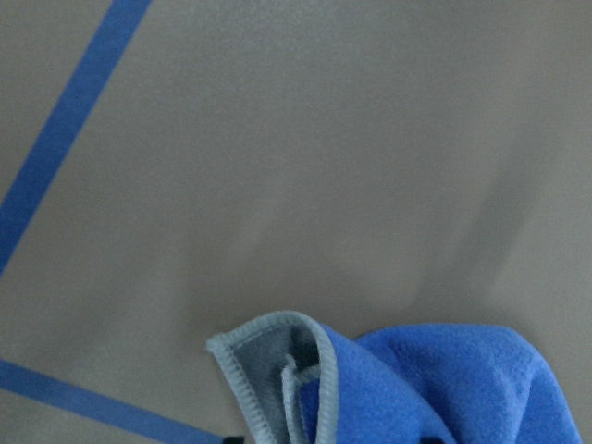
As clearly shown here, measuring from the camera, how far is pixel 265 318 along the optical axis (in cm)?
16.5

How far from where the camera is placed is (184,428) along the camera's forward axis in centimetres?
16.9

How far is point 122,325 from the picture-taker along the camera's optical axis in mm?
157

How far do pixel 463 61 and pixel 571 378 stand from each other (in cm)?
16.9

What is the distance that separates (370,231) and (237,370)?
0.249ft

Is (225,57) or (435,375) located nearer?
(225,57)

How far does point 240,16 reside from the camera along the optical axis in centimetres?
15.1

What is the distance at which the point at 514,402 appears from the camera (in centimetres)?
16.9

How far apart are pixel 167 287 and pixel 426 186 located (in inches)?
4.40

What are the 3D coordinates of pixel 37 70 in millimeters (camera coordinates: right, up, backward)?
(-84, 48, -138)

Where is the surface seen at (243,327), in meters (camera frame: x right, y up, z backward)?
(-0.020, -0.041, -0.164)

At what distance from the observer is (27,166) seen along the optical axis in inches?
5.55

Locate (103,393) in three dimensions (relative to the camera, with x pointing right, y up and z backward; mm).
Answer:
(-72, -65, -159)

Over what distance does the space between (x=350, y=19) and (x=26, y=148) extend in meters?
0.122

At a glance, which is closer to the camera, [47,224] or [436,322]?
[47,224]

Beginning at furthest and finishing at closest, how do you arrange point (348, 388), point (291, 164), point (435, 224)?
point (435, 224)
point (291, 164)
point (348, 388)

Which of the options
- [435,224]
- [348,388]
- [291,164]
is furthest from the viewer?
[435,224]

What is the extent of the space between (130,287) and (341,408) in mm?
85

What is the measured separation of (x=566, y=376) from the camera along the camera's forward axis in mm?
218

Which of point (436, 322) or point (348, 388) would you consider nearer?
point (348, 388)

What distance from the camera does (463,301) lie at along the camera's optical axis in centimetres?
19.4

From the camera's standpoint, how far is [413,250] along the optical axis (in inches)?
7.21

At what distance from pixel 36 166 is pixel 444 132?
0.503 feet
